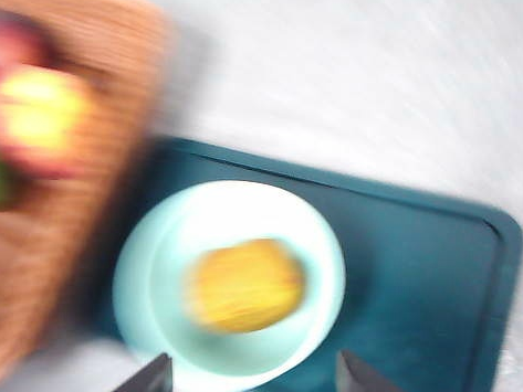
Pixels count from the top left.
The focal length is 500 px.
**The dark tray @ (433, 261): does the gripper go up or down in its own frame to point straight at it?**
down

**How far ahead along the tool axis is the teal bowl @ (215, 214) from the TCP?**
~198 mm

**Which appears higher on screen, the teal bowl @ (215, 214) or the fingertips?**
the teal bowl @ (215, 214)

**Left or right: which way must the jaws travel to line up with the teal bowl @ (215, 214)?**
left

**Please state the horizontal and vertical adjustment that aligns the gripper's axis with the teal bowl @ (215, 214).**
left by 24 mm, down by 22 mm

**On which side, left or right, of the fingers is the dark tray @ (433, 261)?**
right

